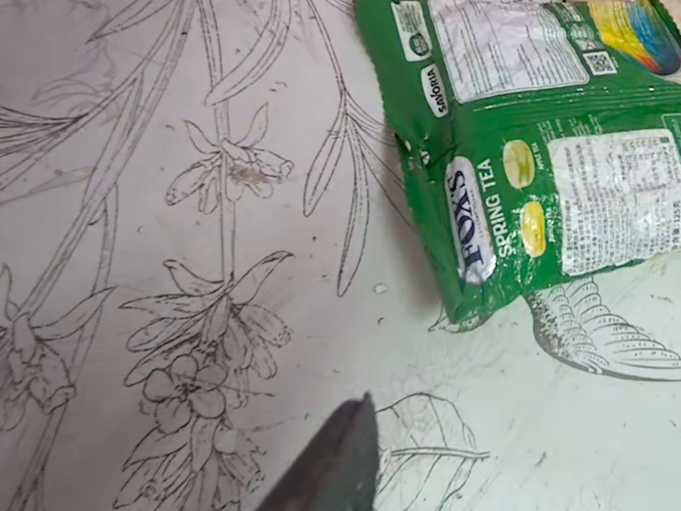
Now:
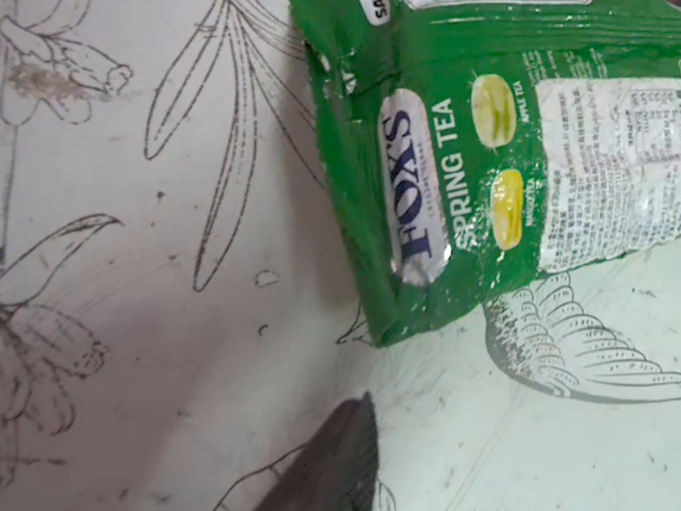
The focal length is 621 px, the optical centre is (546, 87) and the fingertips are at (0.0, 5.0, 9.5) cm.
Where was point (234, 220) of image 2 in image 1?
[358, 252]
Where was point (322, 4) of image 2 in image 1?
[404, 107]
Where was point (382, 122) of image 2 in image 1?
[447, 180]
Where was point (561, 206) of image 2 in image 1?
[573, 226]
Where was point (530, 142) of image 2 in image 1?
[546, 182]
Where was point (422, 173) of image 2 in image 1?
[474, 210]
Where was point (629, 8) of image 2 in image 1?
[618, 83]
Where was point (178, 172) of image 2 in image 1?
[323, 223]
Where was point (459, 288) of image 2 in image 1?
[505, 284]
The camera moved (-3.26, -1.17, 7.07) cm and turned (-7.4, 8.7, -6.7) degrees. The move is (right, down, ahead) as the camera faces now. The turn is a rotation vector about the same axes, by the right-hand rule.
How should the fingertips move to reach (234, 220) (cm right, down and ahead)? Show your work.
Same point in image 1: (358, 252)
Lens distortion: small, but non-square pixels can throw off triangulation
Estimated depth ≈ 14.3 cm
Right of the camera ≈ -7.2 cm
Down from the camera ≈ 2.9 cm
From the fingertips = (right, down, depth) - fingertips = (-7.2, 2.9, 14.3) - (0.0, 5.0, 9.5) = (-7.2, -2.1, 4.8) cm
Between the fingers? no
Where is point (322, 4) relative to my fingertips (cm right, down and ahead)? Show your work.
Same point in image 1: (404, 107)
Lens distortion: small
Without the rotation = (404, 107) rotated by (7.4, -8.7, 6.7) degrees = (303, 2)
Disparity in x = 303 - 322 = -19 px
Pixels from centre = 303 - 546 = -243 px
Depth = (focal length * move right - pixels from centre * move ahead) / disparity = (621 * (-3.26) - (-243) * 7.07) / (-19) = (-2024.46 - (-1718.01)) / (-19) = -306.45 / (-19) = 16.1 cm
Right of the camera = (x - centre x) * depth / focal length = (322 - 546) * 16.1 / 621 = -5.8 cm
Down from the camera = (y - centre y) * depth / focal length = (4 - 87) * 16.1 / 621 = -2.2 cm
From the fingertips = (right, down, depth) - fingertips = (-5.8, -2.2, 16.1) - (0.0, 5.0, 9.5) = (-5.8, -7.2, 6.6) cm
Between the fingers? no
